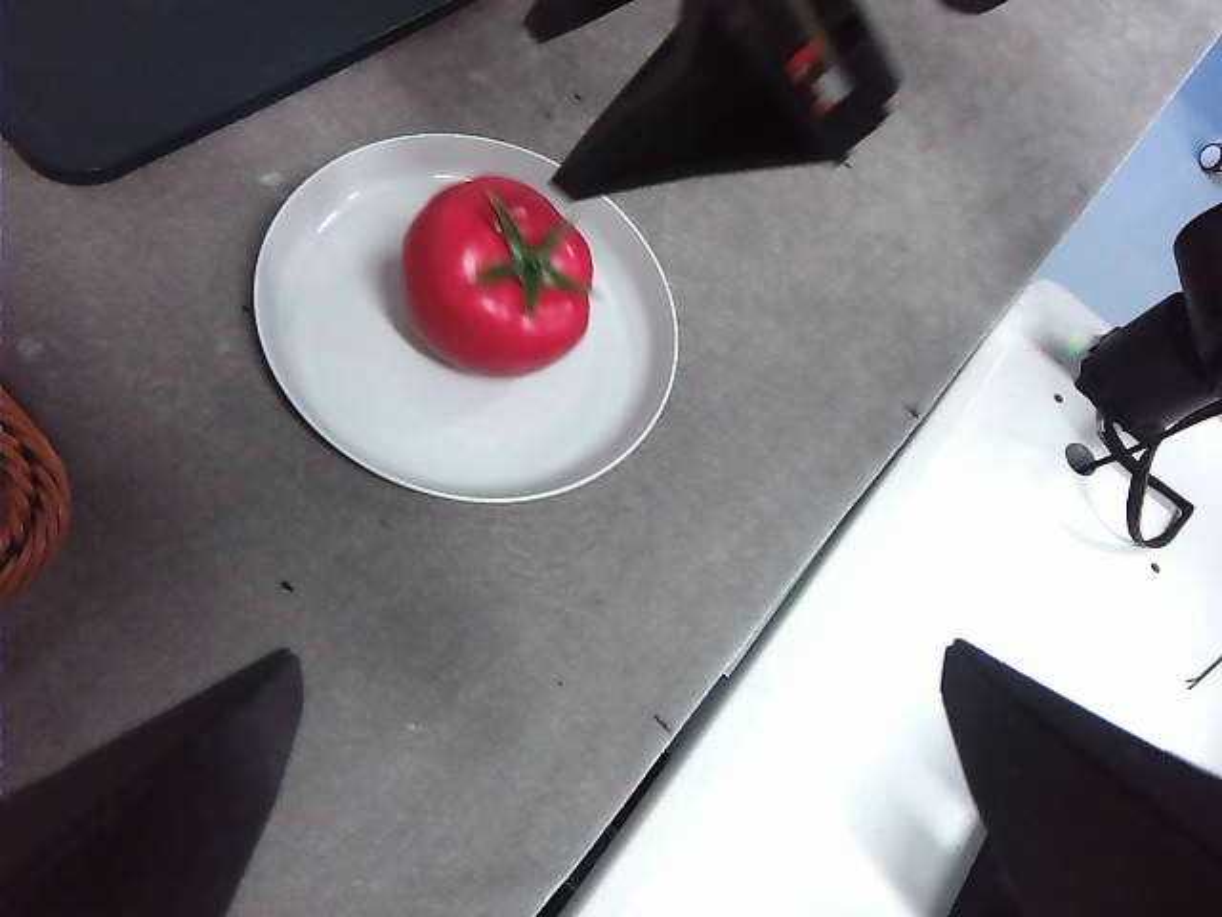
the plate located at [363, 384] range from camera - 14.7 inches
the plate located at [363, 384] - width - 7.4 inches
